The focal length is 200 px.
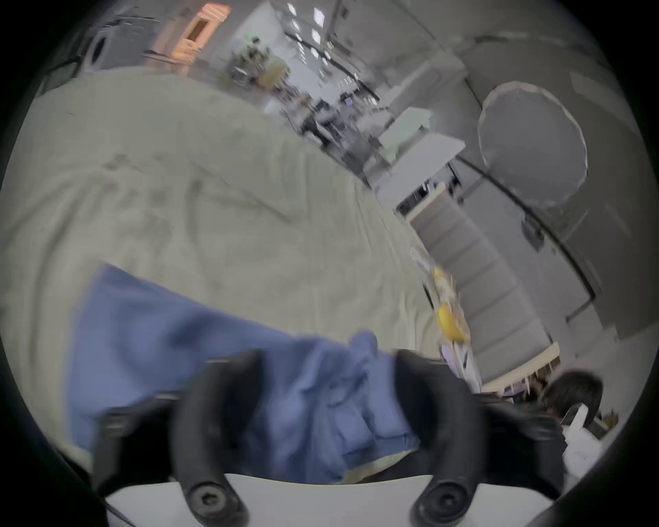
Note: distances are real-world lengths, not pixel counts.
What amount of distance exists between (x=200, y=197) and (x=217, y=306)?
16.3 centimetres

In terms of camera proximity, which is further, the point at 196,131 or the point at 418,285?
the point at 418,285

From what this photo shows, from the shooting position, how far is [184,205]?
198 millimetres

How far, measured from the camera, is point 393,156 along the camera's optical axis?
342.4 cm

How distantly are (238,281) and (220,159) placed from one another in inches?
10.70

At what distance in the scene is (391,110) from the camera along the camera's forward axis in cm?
431.4

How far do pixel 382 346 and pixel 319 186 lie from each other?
492 millimetres

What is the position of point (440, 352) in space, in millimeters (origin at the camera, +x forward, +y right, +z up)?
(461, 314, -251)

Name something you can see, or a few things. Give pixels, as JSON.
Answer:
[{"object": "shirt", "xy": [198, 357]}]

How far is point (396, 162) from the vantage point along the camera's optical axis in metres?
3.458

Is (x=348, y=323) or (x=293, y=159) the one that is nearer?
(x=348, y=323)

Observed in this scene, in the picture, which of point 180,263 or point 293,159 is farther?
point 293,159

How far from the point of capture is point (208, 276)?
0.178 metres

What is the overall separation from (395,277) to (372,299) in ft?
0.635

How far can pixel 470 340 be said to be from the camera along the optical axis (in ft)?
2.344

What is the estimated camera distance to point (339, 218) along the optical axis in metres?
0.524

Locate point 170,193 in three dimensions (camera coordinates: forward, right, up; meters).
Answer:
(0.188, -0.208, 0.092)

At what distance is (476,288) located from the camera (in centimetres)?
77.9
